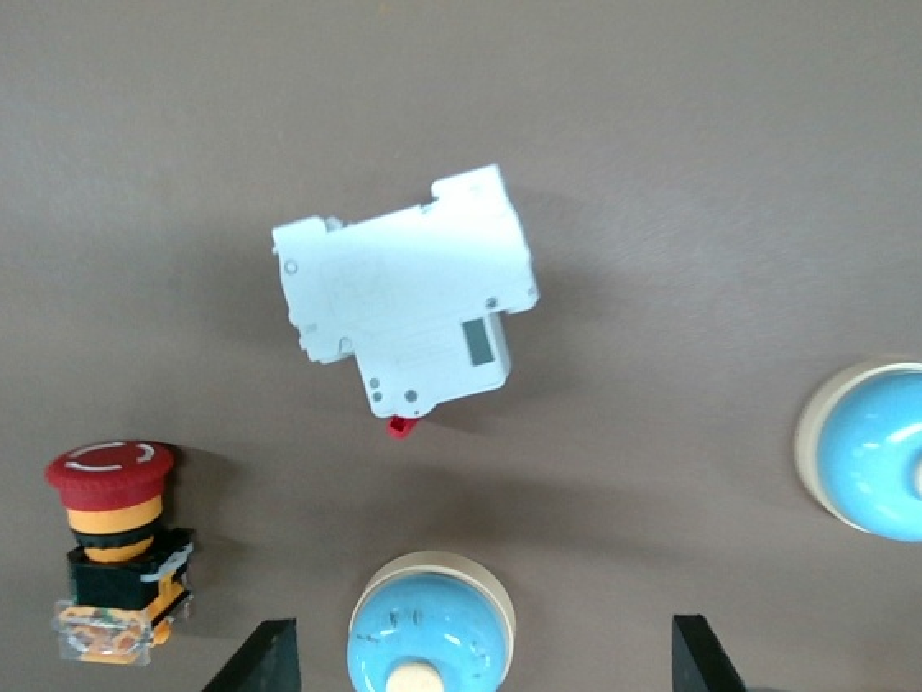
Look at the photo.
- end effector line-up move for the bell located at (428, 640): Left 2 cm; down 3 cm
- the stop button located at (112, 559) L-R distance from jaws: Left 14 cm
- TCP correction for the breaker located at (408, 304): Left 3 cm; up 8 cm
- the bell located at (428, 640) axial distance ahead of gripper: 5 cm
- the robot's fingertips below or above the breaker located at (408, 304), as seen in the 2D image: Below
